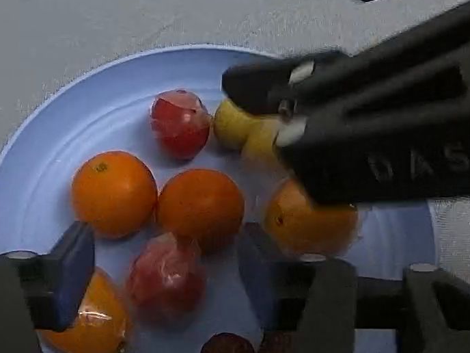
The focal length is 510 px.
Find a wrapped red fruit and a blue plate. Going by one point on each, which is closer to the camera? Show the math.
Wrapped red fruit: pixel (167, 279), depth ≈ 17.3 cm
Blue plate: pixel (20, 159), depth ≈ 21.9 cm
Compare the depths: 17.3 < 21.9
Answer: wrapped red fruit
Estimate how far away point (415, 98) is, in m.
0.078
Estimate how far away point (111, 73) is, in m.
0.248
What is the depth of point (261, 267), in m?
0.107
